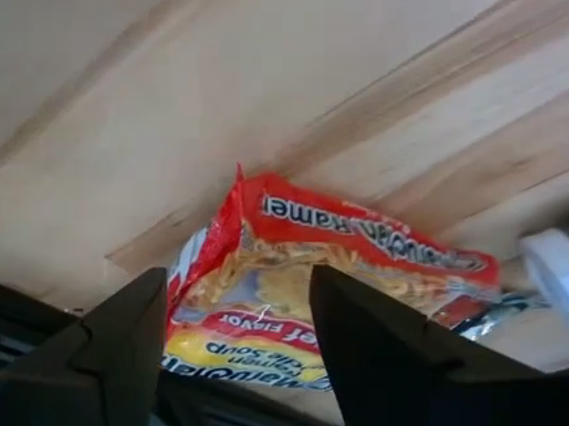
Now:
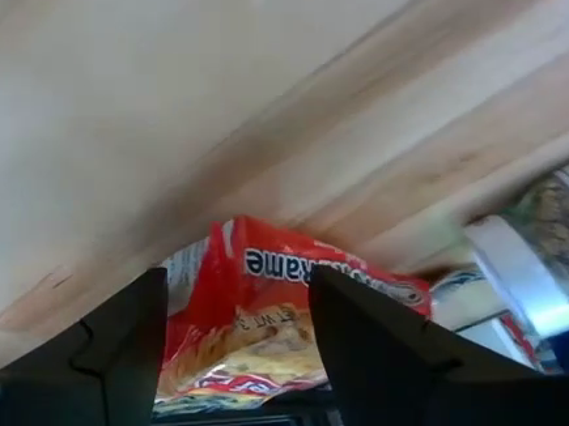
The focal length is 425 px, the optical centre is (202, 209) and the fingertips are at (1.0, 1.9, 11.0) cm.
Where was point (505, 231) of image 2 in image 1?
[561, 241]
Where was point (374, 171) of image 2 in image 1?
[435, 165]
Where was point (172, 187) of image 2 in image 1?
[290, 143]
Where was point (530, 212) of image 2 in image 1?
out of view
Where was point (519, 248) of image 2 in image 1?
out of view
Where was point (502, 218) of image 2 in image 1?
[560, 230]
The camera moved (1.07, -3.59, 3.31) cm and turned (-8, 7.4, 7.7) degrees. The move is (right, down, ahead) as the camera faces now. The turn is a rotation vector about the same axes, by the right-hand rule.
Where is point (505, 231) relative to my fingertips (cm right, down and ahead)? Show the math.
Same point in image 1: (561, 241)
Lens distortion: small
With the camera's turn undone = (561, 241) rotated by (8, -7.4, -7.7) degrees = (475, 141)
Shift in y = 141 - 231 = -90 px
Pixels from centre = 141 - 209 = -68 px
Depth = (focal length * move down - pixels from centre * move ahead) / shift = (425 * (-3.59) - (-68) * 3.31) / (-90) = (-1525.75 - (-225.08)) / (-90) = -1300.67 / (-90) = 14.5 cm
Right of the camera = (x - centre x) * depth / focal length = (505 - 202) * 14.5 / 425 = 10.3 cm
Down from the camera = (y - centre y) * depth / focal length = (231 - 209) * 14.5 / 425 = 0.8 cm
Offset = (right, down, depth) - fingertips = (10.3, 0.8, 14.5) - (1.0, 1.9, 11.0) = (9.3, -1.1, 3.5) cm
Between the fingers? no
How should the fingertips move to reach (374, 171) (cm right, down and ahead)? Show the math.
Same point in image 1: (435, 165)
Lens distortion: small
With the camera's turn undone = (435, 165) rotated by (8, -7.4, -7.7) degrees = (362, 82)
Shift in y = 82 - 171 = -89 px
Pixels from centre = 82 - 209 = -127 px
Depth = (focal length * move down - pixels from centre * move ahead) / shift = (425 * (-3.59) - (-127) * 3.31) / (-89) = (-1525.75 - (-420.37)) / (-89) = -1105.38 / (-89) = 12.4 cm
Right of the camera = (x - centre x) * depth / focal length = (374 - 202) * 12.4 / 425 = 5.0 cm
Down from the camera = (y - centre y) * depth / focal length = (171 - 209) * 12.4 / 425 = -1.1 cm
Offset = (right, down, depth) - fingertips = (5.0, -1.1, 12.4) - (1.0, 1.9, 11.0) = (4.0, -3.0, 1.4) cm
Between the fingers? no
